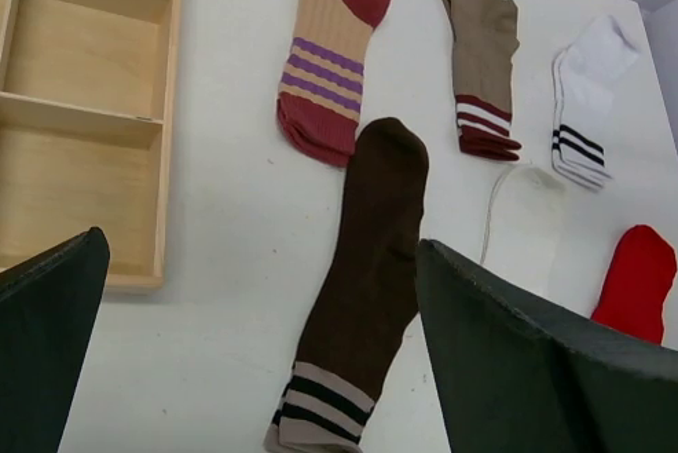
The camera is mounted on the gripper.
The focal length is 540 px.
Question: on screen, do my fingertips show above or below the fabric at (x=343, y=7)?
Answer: The fingertips appear below the fabric at (x=343, y=7) in the photo.

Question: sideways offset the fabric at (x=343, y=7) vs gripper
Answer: Probably 61 millimetres right.

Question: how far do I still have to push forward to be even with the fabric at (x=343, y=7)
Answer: Around 386 millimetres forward.

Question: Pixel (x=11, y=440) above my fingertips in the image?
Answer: No.

